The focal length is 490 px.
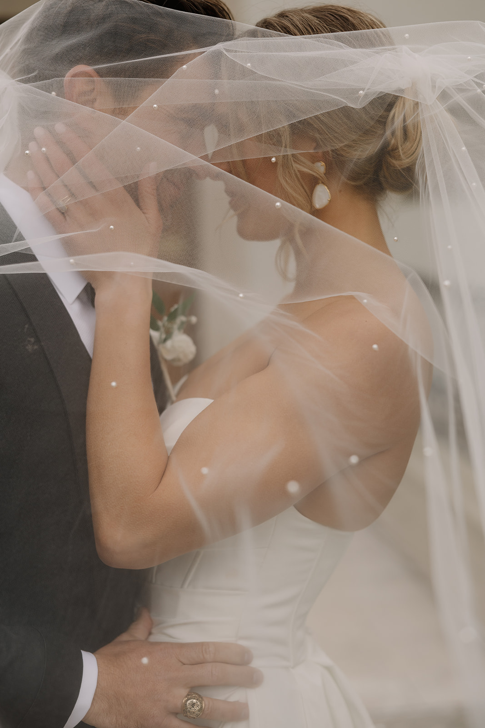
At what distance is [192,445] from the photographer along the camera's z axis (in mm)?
614

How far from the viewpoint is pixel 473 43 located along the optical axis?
666mm

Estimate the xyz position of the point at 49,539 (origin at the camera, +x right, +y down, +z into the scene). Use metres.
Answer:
(-0.25, 0.23, 0.63)

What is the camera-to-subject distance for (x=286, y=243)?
0.66m

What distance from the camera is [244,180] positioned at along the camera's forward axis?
65 cm

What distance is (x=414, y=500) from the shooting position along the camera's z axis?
0.62 metres

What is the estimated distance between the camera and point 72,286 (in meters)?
0.70

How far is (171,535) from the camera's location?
2.01 ft

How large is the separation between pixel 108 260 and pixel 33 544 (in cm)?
38

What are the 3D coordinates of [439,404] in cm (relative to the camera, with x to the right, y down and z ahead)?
(25, 5, 63)

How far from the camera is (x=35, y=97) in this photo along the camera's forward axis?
2.07 ft

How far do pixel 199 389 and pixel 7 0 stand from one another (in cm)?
311

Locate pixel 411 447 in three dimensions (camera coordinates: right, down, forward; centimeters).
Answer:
(22, 11, 64)

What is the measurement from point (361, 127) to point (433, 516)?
0.51 meters

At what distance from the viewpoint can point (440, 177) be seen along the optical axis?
0.64 meters

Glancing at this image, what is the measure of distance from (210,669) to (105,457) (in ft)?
1.04

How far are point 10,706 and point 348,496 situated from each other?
1.58 feet

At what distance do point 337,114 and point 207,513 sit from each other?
21.2 inches
